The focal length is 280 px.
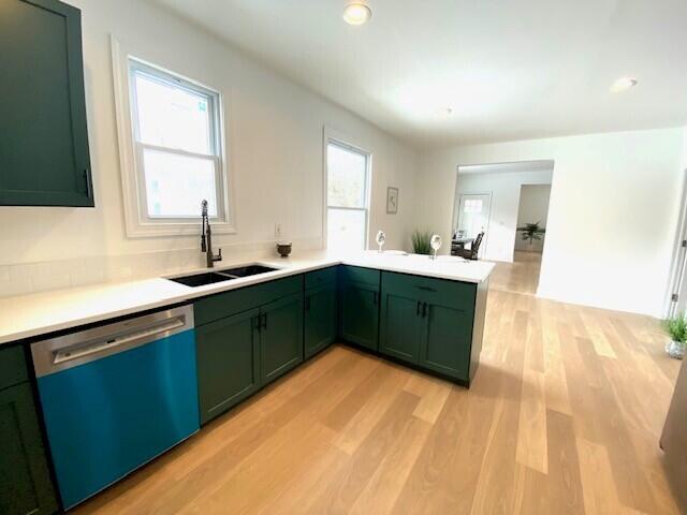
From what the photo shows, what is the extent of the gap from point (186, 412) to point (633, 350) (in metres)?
3.97

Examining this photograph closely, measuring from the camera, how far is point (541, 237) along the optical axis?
370 inches

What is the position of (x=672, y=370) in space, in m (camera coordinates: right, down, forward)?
(2.85, 0.98, 2.47)

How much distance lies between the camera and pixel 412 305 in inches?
87.8

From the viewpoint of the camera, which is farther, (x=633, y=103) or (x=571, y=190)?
(x=571, y=190)

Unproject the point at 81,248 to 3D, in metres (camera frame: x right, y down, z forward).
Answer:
(-1.47, -0.05, 1.59)

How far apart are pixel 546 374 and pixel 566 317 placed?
6.03 ft

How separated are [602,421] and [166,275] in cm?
299

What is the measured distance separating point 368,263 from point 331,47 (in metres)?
1.69

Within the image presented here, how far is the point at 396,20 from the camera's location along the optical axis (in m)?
1.84

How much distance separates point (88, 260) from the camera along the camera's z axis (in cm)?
161

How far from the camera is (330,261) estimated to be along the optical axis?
2.48m

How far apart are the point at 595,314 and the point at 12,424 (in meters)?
5.40

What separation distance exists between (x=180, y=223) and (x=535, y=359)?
3202 mm

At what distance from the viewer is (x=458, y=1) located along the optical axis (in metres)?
1.66

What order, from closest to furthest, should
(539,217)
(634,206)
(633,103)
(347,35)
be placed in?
(347,35), (633,103), (634,206), (539,217)

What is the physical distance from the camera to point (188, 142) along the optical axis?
2086 mm

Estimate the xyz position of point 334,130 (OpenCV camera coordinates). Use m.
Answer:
(-0.11, -1.49, 3.33)

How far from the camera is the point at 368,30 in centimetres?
195

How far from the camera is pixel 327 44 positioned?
213 centimetres

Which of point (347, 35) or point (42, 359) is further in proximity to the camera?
point (347, 35)

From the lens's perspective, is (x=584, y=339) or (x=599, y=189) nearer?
(x=584, y=339)

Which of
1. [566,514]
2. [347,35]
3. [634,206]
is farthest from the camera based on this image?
[634,206]
